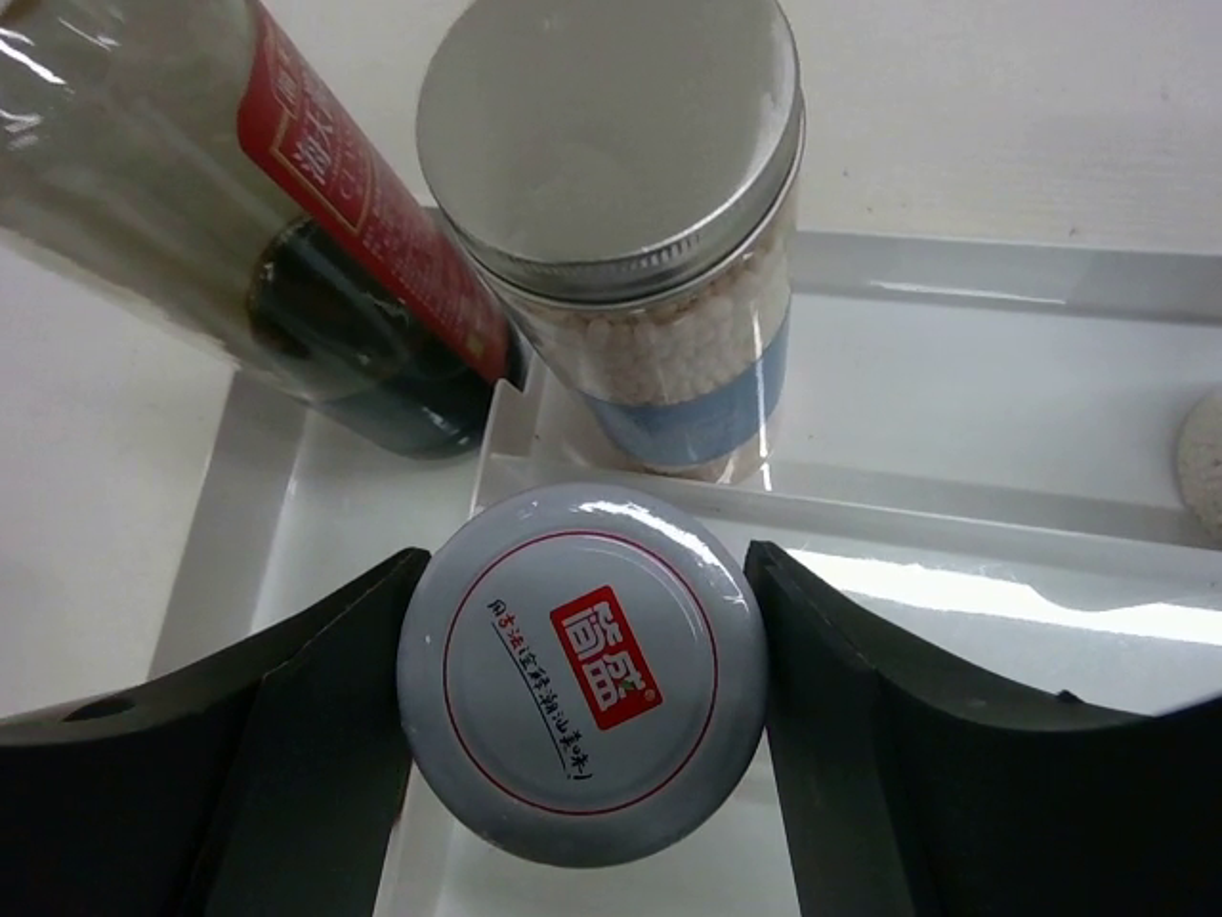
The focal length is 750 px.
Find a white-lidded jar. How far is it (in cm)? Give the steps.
Location: (613, 144)
Endpoints: (461, 240), (785, 240)
Size in the image = 785 - 461 = 324 px
Real size ≈ 5.1 cm
Depth = focal length · real size / size in the image = 750 · 5.1 / 324 = 11.8 cm
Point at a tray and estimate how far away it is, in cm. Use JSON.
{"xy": [986, 402], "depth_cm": 23.4}
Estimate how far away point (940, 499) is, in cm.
22.9
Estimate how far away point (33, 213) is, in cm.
12.4
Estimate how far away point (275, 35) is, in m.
0.132
